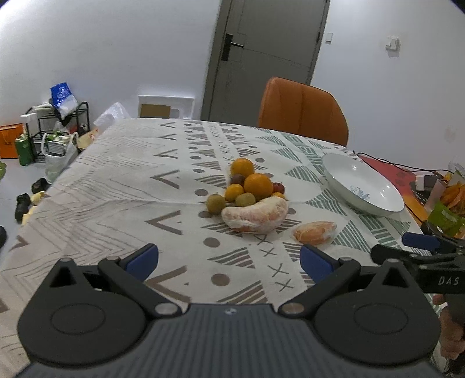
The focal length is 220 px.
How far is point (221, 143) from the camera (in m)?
0.45
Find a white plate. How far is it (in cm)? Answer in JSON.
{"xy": [354, 180], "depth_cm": 43.8}
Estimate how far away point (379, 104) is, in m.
0.95
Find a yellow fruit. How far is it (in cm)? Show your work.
Location: (241, 166)
Opposite edges: (231, 165), (254, 169)
Size in the image = sqrt((254 - 231)**2 + (169 - 165)**2) = 23 px
Physical size ~ 3.6 cm
Distance from the camera = focal length * physical size / size in the image = 220 * 3.6 / 23 = 34.4 cm
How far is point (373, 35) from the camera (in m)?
0.85
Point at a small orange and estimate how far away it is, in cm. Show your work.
Location: (257, 184)
Opposite edges: (246, 177), (271, 194)
Size in the image = sqrt((271 - 246)**2 + (194 - 177)**2) = 30 px
Physical size ~ 4.2 cm
Distance from the camera = focal length * physical size / size in the image = 220 * 4.2 / 30 = 30.8 cm
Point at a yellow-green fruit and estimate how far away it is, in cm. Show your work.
Location: (215, 202)
Opposite edges: (216, 194), (216, 214)
Size in the image = 214 - 194 = 20 px
Physical size ~ 2.5 cm
Distance from the camera = focal length * physical size / size in the image = 220 * 2.5 / 20 = 27.5 cm
